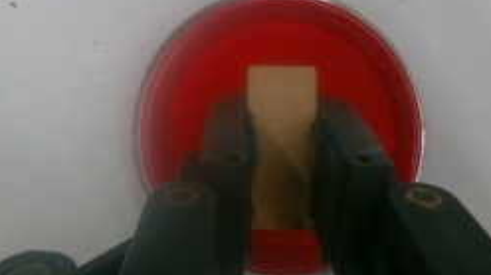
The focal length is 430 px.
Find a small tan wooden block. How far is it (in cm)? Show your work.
Pixel: (280, 84)
Endpoints: (282, 68), (282, 228)
Span in pixels = 228 - 68 = 160 px
True span ≈ 3.5 cm
Distance from the camera = focal length * true span / span in pixels = 430 * 3.5 / 160 = 9.4 cm
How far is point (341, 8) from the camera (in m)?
0.12
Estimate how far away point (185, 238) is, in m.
0.06
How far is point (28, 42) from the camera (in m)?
0.12
